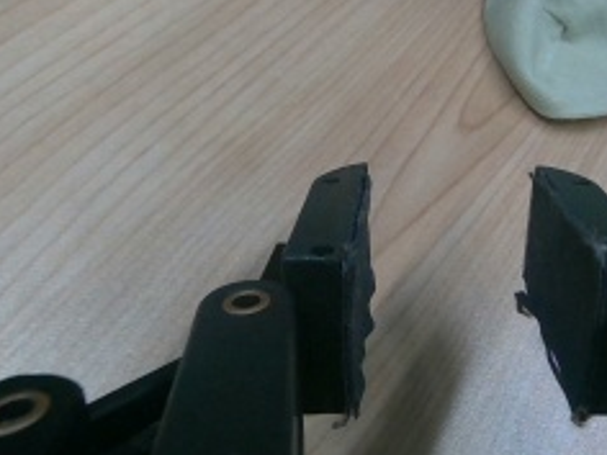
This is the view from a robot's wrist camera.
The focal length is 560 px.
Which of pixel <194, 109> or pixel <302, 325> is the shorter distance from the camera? Pixel <302, 325>
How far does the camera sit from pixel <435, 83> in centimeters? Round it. 16 centimeters
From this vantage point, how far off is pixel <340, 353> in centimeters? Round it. 8 centimeters
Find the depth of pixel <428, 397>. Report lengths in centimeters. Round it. 11 centimeters
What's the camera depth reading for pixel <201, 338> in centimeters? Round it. 7 centimeters
